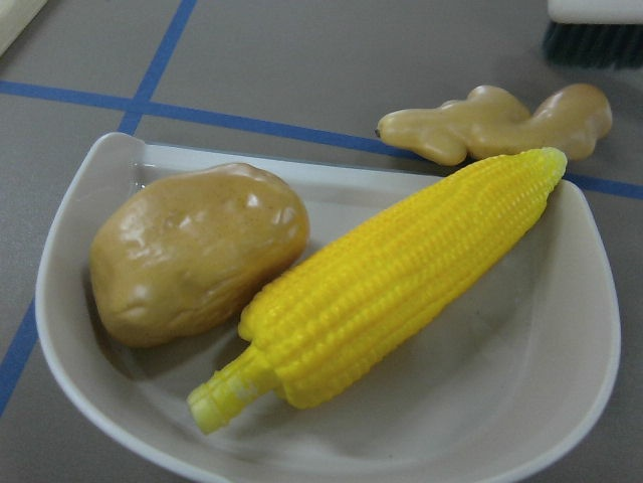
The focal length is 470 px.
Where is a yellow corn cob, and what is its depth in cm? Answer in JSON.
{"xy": [327, 321], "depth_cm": 16.6}
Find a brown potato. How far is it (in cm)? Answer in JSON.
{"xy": [193, 246], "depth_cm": 17.4}
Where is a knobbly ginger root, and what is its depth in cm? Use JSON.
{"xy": [489, 125], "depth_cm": 25.7}
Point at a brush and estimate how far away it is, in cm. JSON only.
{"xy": [595, 34], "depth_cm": 27.8}
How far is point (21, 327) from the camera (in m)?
0.21
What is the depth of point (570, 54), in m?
0.30
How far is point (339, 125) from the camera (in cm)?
27.7
